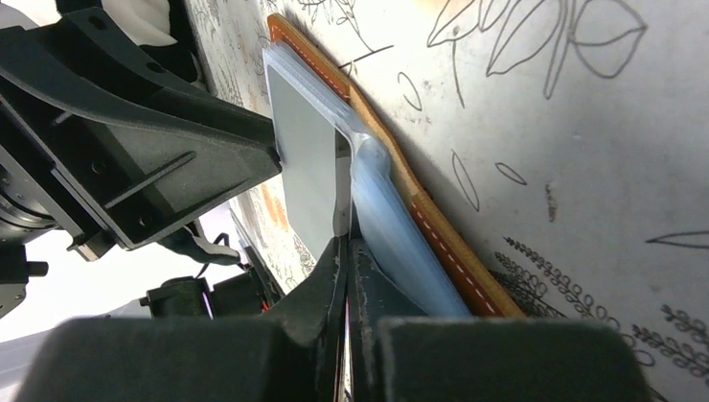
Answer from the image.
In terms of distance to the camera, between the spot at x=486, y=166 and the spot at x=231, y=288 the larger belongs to the spot at x=231, y=288.
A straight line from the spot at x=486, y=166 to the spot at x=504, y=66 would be 0.019 m long.
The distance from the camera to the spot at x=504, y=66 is 0.066 m.
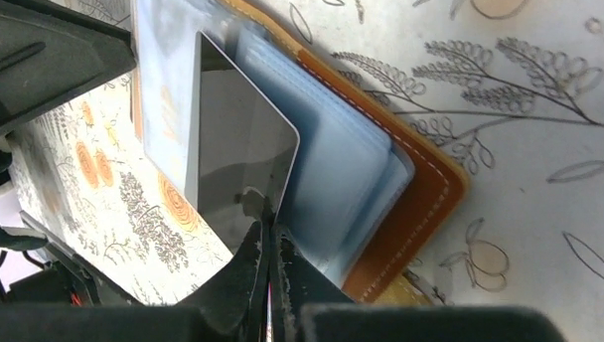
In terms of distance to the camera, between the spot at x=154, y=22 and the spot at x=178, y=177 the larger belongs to the spot at x=178, y=177.
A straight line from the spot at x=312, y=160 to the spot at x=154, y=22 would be 0.085 m long.
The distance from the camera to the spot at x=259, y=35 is 0.127 m.
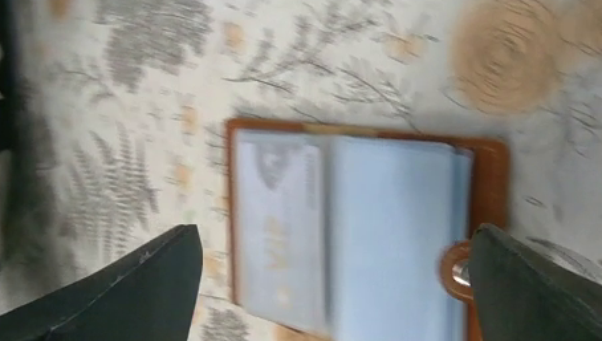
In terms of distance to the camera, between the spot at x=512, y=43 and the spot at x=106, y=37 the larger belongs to the spot at x=106, y=37.
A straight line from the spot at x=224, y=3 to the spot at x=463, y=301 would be 0.199 m long.
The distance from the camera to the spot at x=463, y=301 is 0.208 m.
